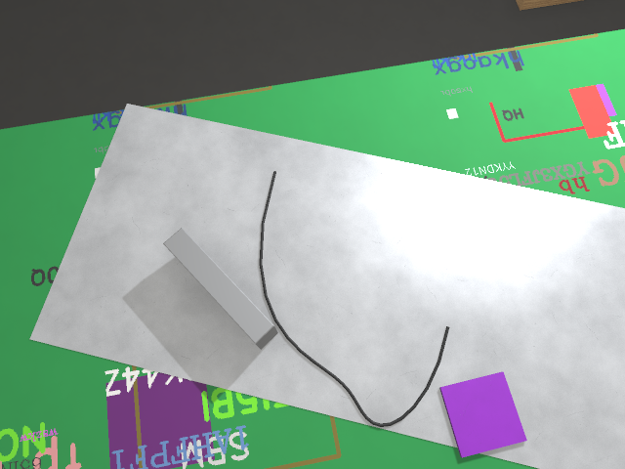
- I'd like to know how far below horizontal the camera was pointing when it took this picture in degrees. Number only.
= 71
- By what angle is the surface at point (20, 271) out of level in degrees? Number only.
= 0
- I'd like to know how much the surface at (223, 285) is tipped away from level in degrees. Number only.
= 0
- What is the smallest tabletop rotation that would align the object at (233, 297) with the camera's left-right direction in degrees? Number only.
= 46
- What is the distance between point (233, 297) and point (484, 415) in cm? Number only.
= 25.4
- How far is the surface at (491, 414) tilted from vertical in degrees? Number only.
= 90
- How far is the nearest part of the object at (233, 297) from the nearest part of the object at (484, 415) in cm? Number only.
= 16.1
